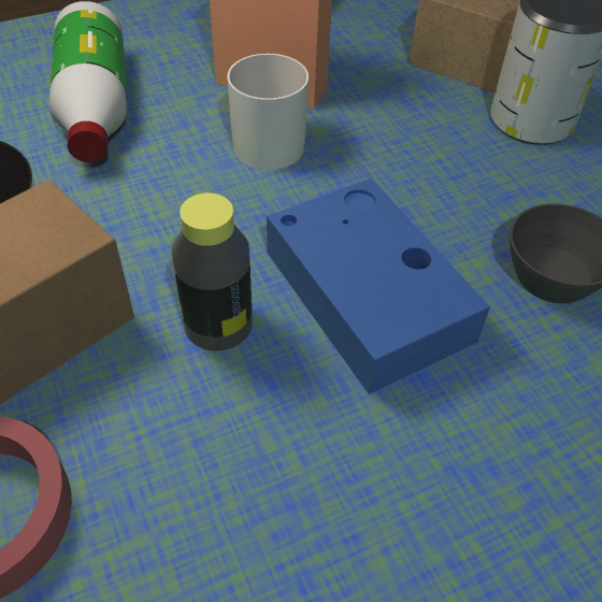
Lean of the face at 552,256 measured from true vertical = 90 degrees
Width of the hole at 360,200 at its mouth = 2.3cm
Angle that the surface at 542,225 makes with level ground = 69 degrees
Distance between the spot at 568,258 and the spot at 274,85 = 27.2cm
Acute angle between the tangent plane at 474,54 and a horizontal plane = 90 degrees
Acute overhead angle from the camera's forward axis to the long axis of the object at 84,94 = 12 degrees
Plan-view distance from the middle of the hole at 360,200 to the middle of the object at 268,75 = 12.6cm
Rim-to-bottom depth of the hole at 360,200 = 0.3cm
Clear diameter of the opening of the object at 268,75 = 6.0cm
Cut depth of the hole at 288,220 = 0.6cm
